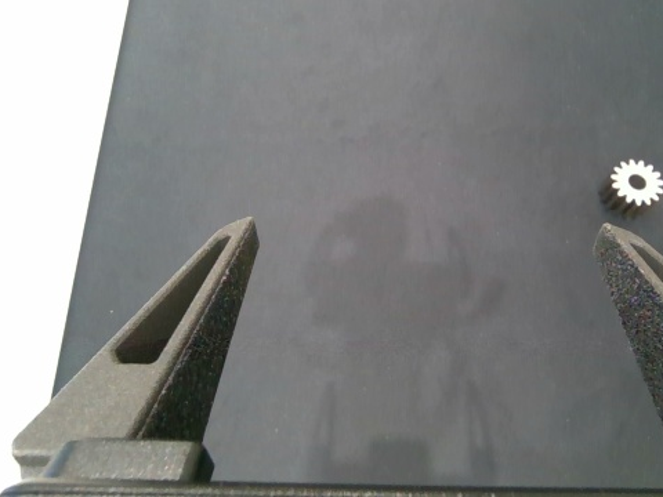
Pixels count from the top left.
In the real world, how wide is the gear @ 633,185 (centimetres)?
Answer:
3.7 centimeters
